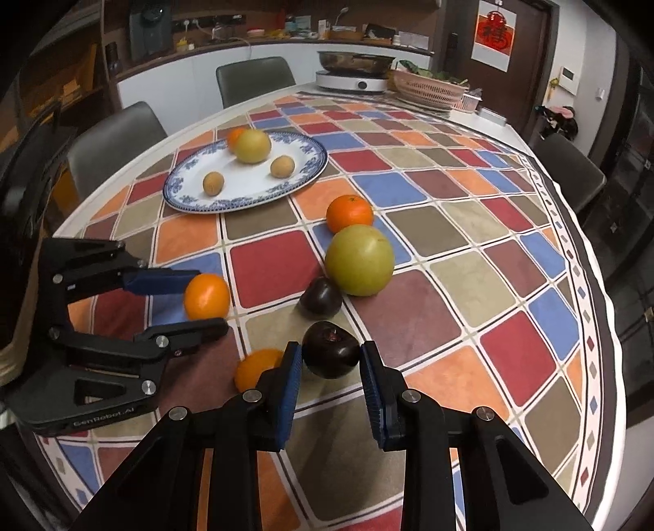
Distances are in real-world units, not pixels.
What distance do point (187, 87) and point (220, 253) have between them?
1.118 meters

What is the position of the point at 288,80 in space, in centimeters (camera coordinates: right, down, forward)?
(-18.1, -85.4, 80.9)

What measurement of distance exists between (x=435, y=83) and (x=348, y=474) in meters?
0.792

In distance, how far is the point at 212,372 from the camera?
143 millimetres

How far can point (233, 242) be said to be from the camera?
8.34 inches

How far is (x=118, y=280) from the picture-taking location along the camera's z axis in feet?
0.379

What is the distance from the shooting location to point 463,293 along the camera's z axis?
0.614ft

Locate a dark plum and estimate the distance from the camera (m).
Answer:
[331,349], 0.115 m

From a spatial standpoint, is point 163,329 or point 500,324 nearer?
point 163,329

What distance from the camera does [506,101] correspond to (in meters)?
1.342

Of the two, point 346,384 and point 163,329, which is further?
point 346,384

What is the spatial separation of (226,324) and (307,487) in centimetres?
10.8

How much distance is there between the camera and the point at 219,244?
210mm

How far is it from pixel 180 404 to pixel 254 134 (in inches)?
11.88

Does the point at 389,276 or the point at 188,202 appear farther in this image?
the point at 188,202

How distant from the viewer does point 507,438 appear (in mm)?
48

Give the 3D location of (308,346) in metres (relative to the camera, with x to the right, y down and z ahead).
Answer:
(-0.011, 0.032, 0.120)

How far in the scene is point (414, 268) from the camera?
200mm
